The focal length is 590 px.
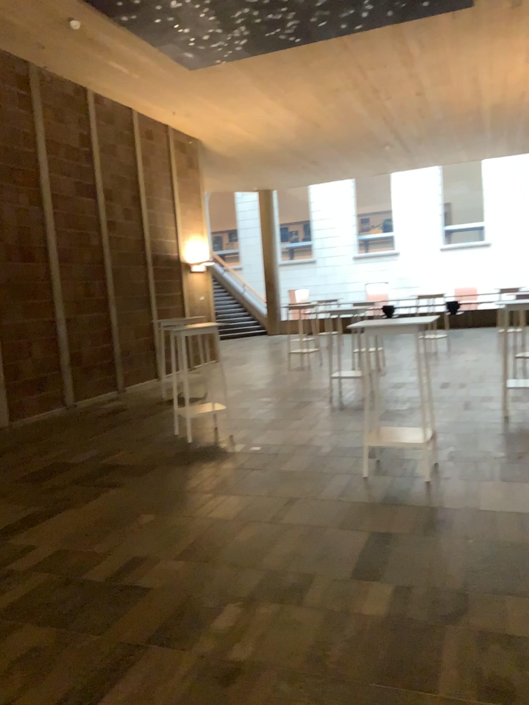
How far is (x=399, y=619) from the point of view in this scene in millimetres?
2553

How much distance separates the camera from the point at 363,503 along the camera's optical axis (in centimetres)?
394

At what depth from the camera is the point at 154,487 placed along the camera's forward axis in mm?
4566

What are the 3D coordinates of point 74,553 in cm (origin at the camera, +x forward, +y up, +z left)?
(350, -120, 113)

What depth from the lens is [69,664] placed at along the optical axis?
7.97 feet

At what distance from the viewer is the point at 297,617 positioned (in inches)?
104

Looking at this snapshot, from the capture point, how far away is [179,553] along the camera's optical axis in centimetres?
337

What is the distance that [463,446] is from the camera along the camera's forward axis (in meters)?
4.95

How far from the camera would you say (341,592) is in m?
2.82

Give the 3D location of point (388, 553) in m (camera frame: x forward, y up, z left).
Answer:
(3.18, -1.10, -0.66)

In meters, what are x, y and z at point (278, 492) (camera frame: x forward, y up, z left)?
(4.26, -1.03, -0.09)

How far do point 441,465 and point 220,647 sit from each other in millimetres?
2647

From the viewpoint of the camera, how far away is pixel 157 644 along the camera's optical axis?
2.52m

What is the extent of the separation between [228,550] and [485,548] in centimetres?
141
